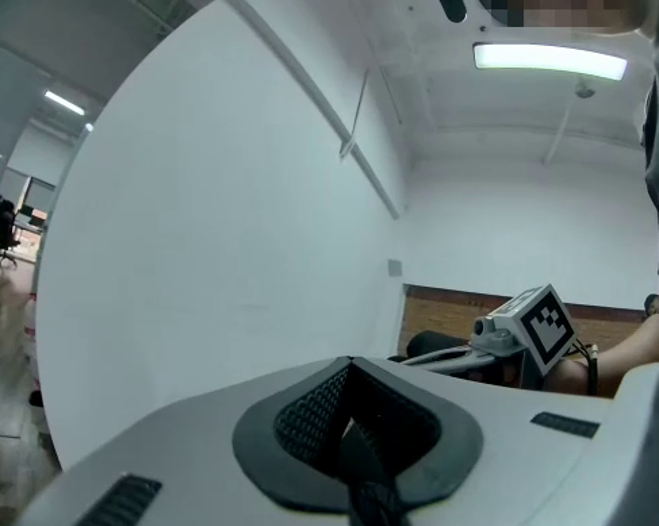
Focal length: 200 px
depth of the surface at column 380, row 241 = 1.66 metres.
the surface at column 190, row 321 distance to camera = 0.60 metres.
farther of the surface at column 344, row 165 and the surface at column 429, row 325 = The surface at column 429, row 325.
